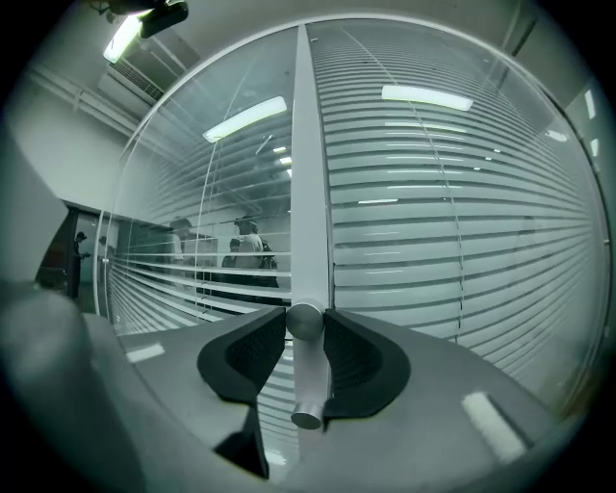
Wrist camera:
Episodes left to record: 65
How far does the camera sit from the pale grey upright frame post @ (310, 193)? A rough figure will do. Answer: about 121 mm
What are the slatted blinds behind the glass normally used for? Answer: Blocking light and giving privacy
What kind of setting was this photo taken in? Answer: It was taken indoors, in an office-like space with glass panels and ceiling lights.
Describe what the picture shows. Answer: A fisheye view shows black gripper fingers in front of a glass partition with horizontal blinds, a pale upright post in the middle, and people visible toward the left.
Relative to the spot at pixel (242, 307), how far back does the spot at pixel (228, 163) sit? A rough figure will do. Answer: about 39 mm
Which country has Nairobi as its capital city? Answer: Kenya
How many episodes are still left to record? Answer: 65 episodes
From where this photo was taken, how far away is the spot at pixel (302, 167)? A rough figure will do. Answer: about 124 mm
